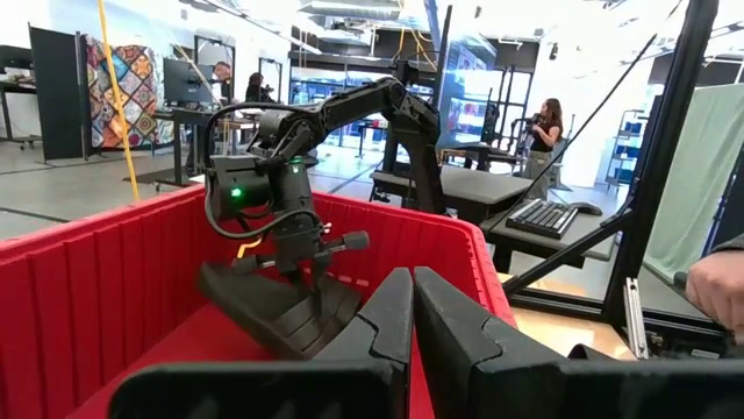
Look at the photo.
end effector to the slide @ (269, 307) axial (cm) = 30
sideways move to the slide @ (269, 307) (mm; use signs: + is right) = -144
